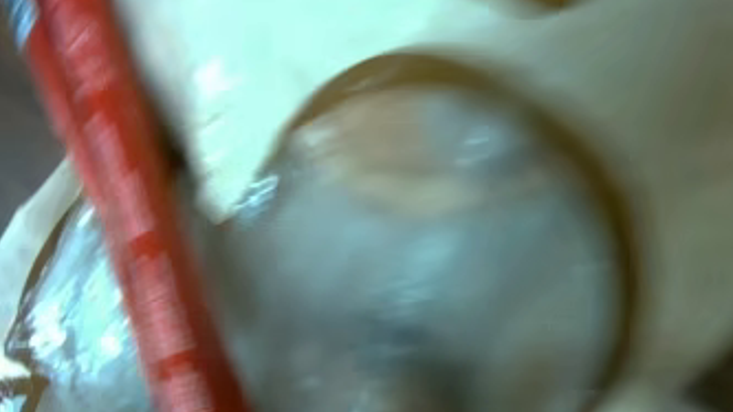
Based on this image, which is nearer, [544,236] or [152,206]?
[544,236]

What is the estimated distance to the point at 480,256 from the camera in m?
0.100

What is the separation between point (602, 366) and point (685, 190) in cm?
2.8

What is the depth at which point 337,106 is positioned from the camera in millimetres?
109

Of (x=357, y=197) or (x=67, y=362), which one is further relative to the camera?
(x=67, y=362)

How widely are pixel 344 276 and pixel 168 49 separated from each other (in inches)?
1.97

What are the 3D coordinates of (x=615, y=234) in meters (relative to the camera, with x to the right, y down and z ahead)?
(0.035, 0.004, 0.097)

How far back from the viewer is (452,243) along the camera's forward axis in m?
0.101

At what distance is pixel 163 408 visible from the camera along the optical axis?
0.390 ft

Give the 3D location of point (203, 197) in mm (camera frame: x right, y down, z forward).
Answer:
(-26, -1, 126)

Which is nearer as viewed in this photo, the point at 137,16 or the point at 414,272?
the point at 414,272

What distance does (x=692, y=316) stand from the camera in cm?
10.1

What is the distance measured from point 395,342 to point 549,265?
0.026 metres

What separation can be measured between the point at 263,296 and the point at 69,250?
0.057 meters

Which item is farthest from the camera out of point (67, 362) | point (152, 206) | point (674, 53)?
point (67, 362)

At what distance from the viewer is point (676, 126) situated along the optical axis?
94 millimetres

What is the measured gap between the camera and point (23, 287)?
0.162 m

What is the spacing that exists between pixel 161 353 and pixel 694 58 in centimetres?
9.2

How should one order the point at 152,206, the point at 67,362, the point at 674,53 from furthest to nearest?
the point at 67,362
the point at 152,206
the point at 674,53

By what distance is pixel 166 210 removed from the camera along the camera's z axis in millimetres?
127

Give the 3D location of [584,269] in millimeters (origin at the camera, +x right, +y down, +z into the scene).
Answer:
(31, 9, 98)

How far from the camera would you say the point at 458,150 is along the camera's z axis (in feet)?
0.327

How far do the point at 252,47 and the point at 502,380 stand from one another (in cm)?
6.4
